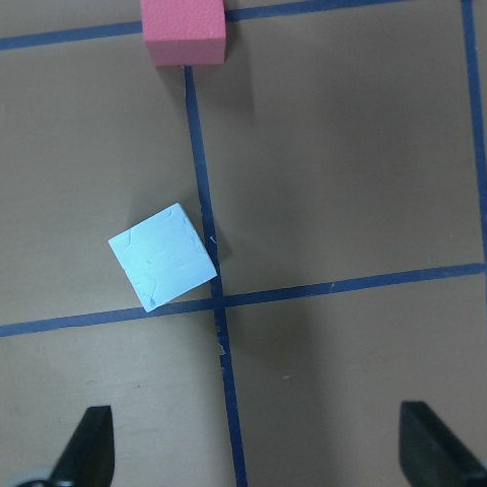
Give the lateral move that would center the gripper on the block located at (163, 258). left: 53 mm
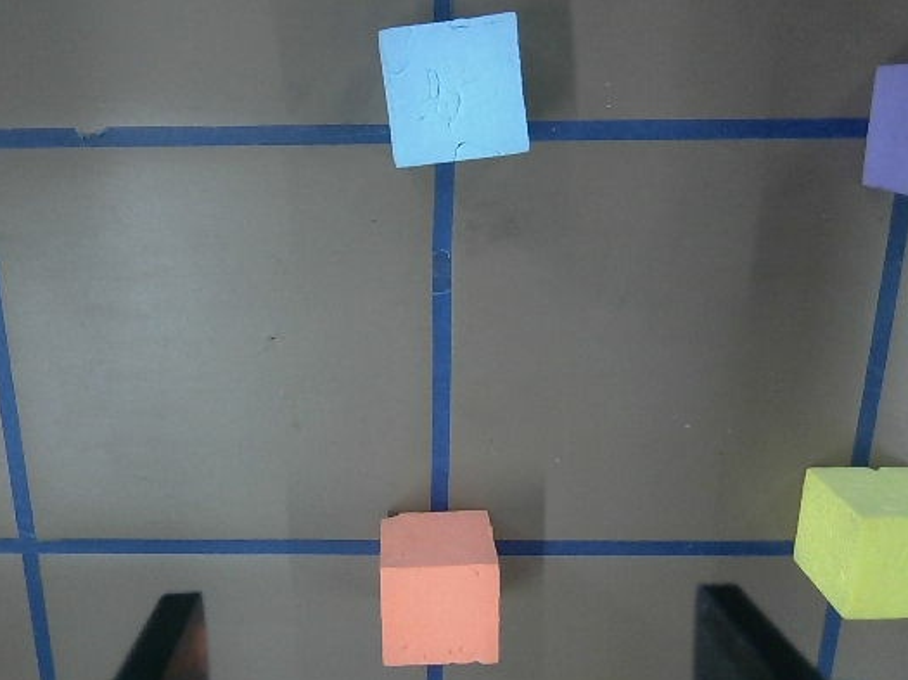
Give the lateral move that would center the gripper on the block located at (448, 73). right: 15 mm
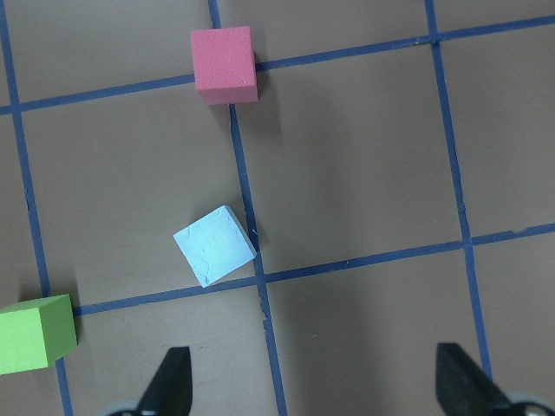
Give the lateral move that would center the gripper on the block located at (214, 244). left: 79 mm
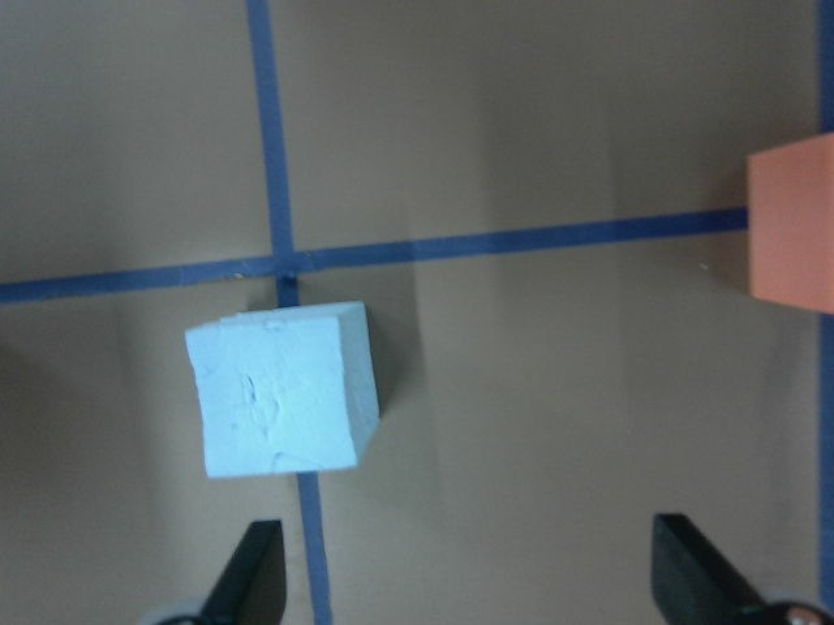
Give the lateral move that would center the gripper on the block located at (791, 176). right: 130 mm
